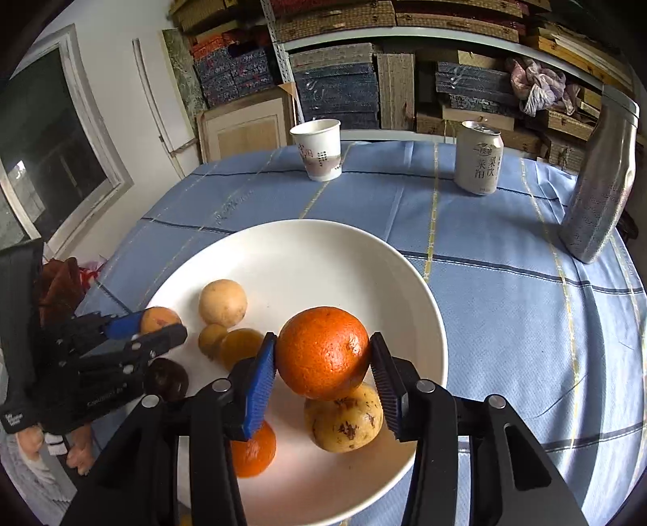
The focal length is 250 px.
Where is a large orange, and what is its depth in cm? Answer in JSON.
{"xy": [322, 353], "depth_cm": 10.0}
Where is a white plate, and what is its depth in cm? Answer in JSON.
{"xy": [290, 267], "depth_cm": 23.3}
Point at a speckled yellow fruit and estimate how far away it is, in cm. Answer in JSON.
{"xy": [239, 344], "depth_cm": 15.2}
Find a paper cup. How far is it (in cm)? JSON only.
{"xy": [318, 139], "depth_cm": 30.1}
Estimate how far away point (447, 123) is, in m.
0.85
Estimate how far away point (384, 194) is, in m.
0.30
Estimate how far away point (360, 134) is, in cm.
107.2
